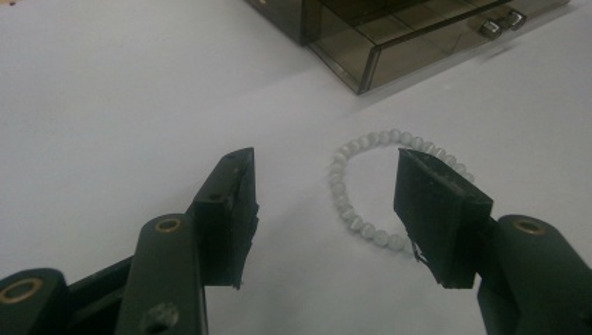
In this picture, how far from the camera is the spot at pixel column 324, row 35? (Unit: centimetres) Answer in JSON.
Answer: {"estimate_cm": 18.3}
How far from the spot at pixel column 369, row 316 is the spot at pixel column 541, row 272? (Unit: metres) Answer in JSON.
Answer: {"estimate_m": 0.063}
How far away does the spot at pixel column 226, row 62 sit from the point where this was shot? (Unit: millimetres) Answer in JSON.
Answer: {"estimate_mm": 191}
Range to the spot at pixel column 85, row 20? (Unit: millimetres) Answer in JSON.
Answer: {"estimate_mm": 220}
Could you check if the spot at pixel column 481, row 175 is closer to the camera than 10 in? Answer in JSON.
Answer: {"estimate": true}
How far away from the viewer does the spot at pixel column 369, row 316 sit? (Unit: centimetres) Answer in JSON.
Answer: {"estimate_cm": 10.4}
